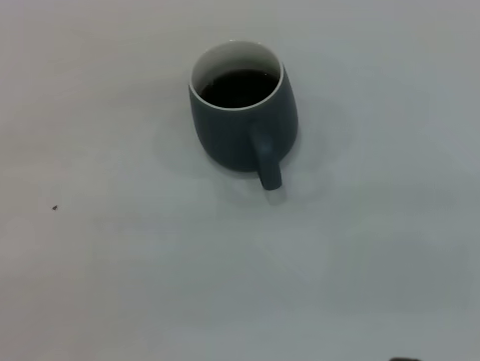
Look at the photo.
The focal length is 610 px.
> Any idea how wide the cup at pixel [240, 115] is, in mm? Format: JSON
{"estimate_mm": 95}
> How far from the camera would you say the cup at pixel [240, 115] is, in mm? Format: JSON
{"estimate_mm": 509}
